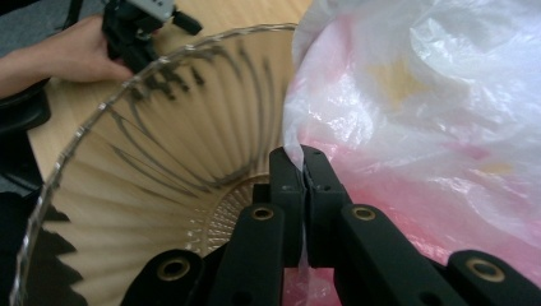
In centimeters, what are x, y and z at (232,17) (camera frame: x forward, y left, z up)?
(43.6, 5.8, 21.4)

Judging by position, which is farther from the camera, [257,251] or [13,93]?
[13,93]

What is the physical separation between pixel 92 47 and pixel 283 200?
0.357 m

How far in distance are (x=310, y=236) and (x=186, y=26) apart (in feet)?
1.342

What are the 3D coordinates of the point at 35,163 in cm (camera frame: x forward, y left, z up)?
(45.5, 38.8, -1.9)

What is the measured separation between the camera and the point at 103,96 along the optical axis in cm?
39.0

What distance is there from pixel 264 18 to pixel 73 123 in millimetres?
318

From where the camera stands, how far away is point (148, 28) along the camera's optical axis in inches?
12.97

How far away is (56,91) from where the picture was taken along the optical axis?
389 millimetres

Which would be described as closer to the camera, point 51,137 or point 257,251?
point 257,251

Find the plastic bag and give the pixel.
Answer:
(421,115)

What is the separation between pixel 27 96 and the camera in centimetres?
35.8

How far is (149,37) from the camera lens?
0.342 metres

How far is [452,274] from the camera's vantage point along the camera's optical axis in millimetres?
56

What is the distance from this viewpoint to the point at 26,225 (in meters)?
0.364

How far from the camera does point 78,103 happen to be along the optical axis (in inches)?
15.16

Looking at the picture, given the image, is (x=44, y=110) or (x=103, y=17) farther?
(x=44, y=110)

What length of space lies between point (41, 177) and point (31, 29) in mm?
1012
